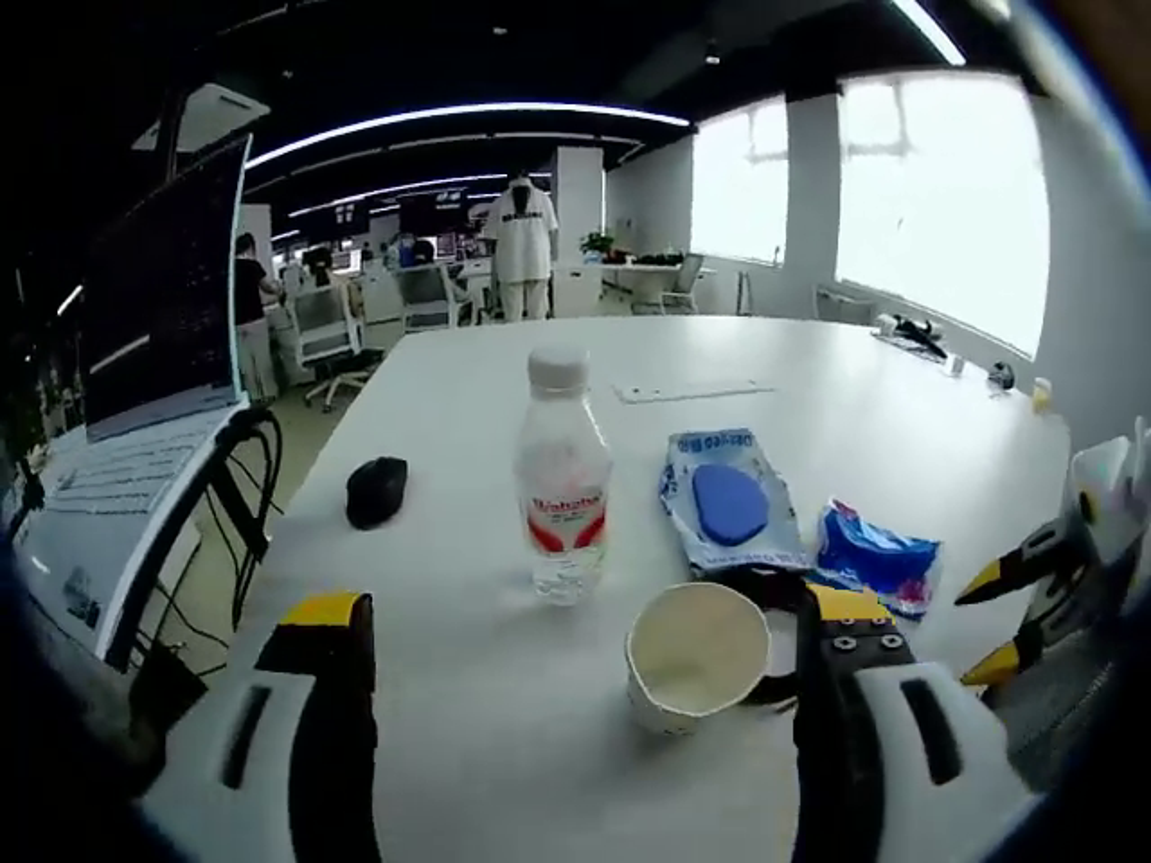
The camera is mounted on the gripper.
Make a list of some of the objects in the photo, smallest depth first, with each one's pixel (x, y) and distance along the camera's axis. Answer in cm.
white paper cup: [696, 649], 18.5 cm
clear plastic bottle: [563, 459], 19.6 cm
black tape roll: [785, 590], 23.9 cm
blue snack wrapper: [855, 552], 25.8 cm
blue white packet: [779, 545], 28.9 cm
black computer mouse: [376, 489], 32.5 cm
blue oval object: [731, 506], 33.3 cm
office chair: [829, 306], 214.6 cm
office chair: [328, 333], 215.3 cm
office chair: [430, 301], 245.6 cm
office chair: [678, 299], 307.1 cm
green potted plant: [596, 247], 352.6 cm

